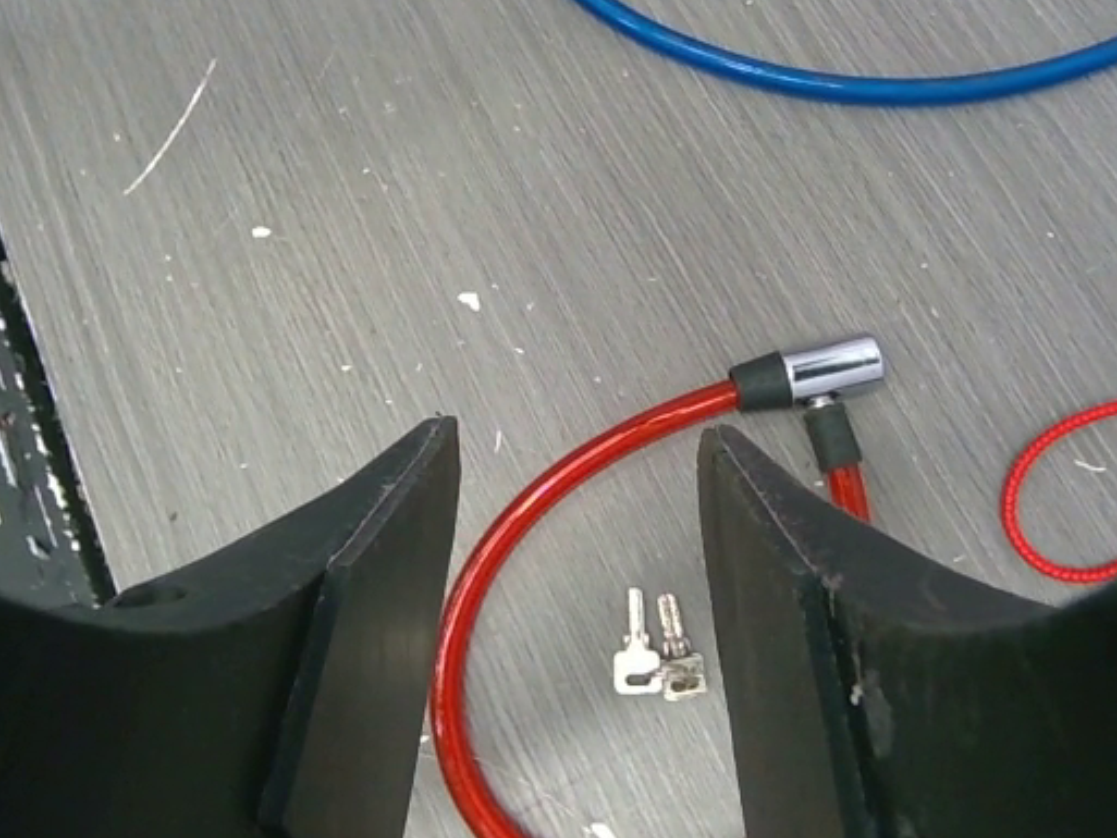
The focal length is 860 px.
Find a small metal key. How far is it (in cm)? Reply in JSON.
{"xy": [684, 678], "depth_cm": 34.2}
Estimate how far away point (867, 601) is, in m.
0.071
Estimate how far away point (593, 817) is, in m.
0.333
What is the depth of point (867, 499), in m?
0.355
